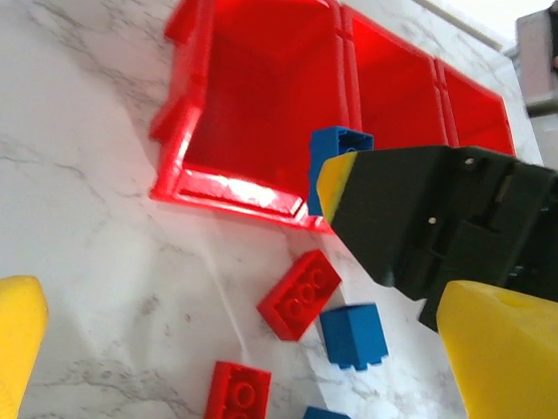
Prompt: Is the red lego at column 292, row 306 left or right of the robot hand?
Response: right

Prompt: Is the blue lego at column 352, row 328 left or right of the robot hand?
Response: right

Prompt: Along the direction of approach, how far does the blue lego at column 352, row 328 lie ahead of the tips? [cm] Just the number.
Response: 12.4

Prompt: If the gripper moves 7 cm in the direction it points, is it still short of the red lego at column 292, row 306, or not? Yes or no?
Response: yes

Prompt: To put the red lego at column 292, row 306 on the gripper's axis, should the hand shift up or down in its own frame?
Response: down

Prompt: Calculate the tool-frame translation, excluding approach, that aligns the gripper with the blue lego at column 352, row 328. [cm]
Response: 7.9 right, then 16.0 down

